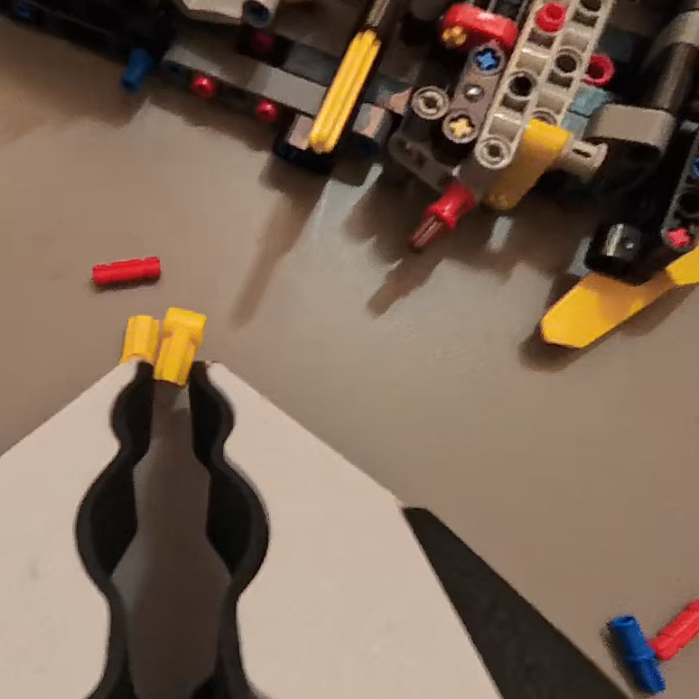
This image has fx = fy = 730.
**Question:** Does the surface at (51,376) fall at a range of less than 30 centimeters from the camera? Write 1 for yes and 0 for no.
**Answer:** 1

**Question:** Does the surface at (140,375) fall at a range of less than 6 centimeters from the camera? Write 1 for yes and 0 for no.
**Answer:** 0

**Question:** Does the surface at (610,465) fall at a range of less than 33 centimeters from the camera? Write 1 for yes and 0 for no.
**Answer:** 1

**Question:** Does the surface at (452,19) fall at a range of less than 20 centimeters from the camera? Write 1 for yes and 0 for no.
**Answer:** 1

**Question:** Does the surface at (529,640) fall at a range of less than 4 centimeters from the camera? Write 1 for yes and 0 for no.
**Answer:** 0

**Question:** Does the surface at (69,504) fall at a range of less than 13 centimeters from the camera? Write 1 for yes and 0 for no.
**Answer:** 1

